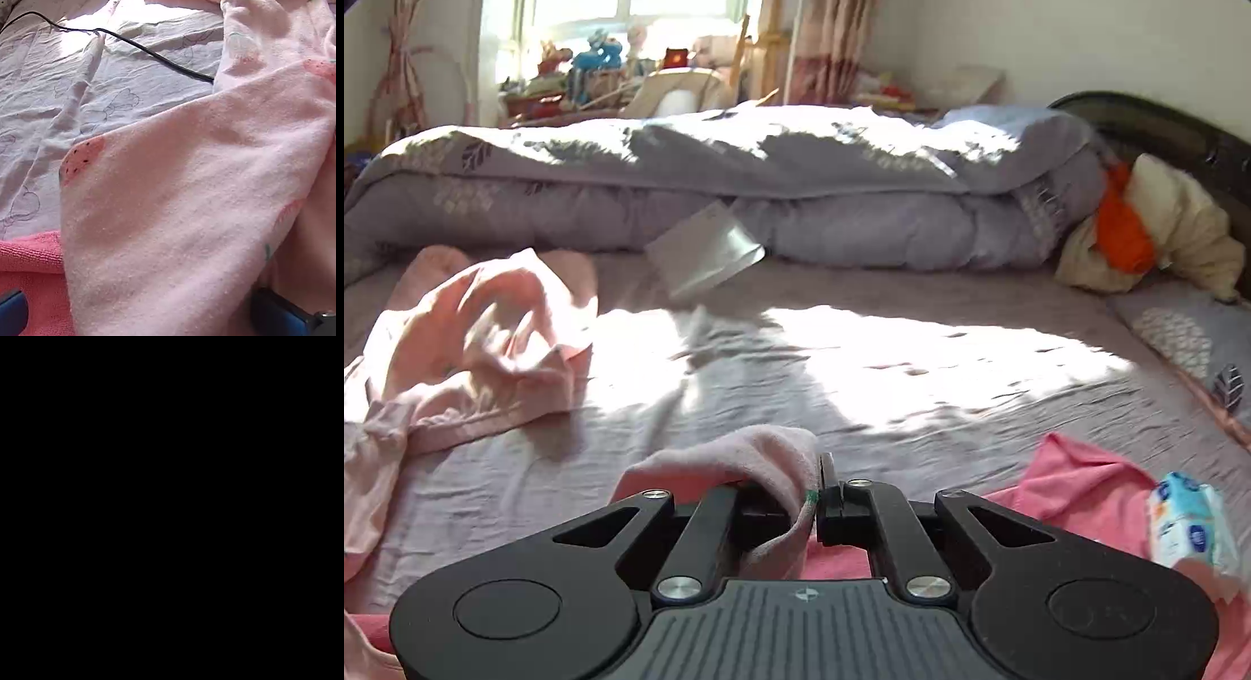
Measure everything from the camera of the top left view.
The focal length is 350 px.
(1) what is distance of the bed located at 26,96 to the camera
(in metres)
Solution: 0.336
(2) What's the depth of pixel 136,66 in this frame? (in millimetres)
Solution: 299
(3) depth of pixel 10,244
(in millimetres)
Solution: 187
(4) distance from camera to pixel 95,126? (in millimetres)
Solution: 259
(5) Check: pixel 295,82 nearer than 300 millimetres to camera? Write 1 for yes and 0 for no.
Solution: 1
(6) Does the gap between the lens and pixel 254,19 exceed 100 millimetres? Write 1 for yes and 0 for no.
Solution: 1
